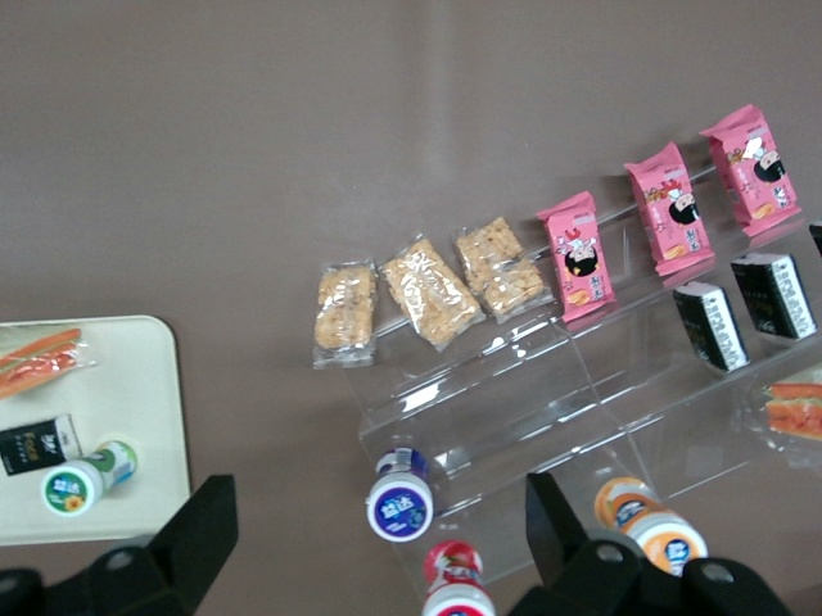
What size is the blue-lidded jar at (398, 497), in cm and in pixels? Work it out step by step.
Physical span ≈ 8.8 cm
Edge pixels: (394, 449), (403, 541)
Span in the image = √((403 - 394)² + (541 - 449)²) = 92 px
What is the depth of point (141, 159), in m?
0.559
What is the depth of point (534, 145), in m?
0.553
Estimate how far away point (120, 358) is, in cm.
57.6
